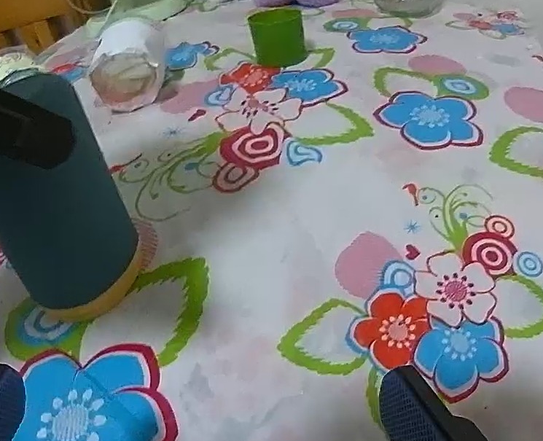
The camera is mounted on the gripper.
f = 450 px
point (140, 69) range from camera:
349 millimeters
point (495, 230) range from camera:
216 millimeters
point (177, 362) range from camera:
181 millimeters
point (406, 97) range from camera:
333 millimeters
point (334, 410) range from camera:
157 millimeters
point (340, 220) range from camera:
235 millimeters
